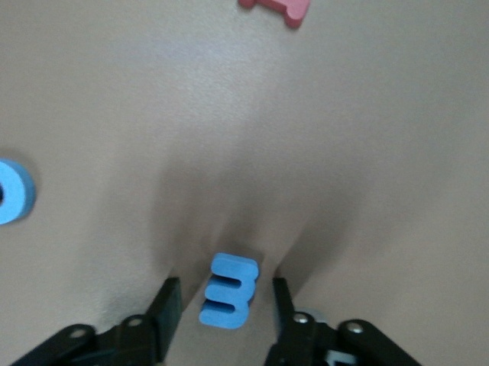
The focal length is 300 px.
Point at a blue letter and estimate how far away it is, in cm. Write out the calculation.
Location: (230, 291)
Endpoints: (221, 327), (237, 256)
Apparent span = sqrt((237 - 221)^2 + (327 - 256)^2) = 73 px
Real span: about 3.8 cm
Depth = focal length * real span / apparent span = 300 * 3.8 / 73 = 15.6 cm
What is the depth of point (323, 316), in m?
0.157
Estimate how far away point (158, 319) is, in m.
0.120
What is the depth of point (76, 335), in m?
0.103
